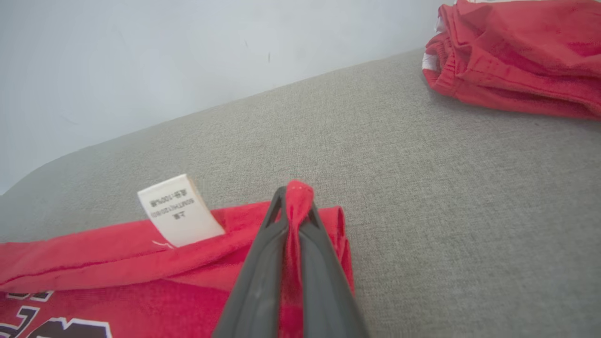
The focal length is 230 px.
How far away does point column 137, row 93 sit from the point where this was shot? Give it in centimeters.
Estimated at 49.5 cm.
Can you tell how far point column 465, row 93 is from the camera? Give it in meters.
The depth is 0.155 m.
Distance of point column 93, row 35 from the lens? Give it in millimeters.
About 415 mm from the camera.
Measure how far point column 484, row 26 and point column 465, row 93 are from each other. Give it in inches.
About 1.7 in, straight-line.
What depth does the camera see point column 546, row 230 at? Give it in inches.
4.1 in.
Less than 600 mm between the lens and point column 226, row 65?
Yep
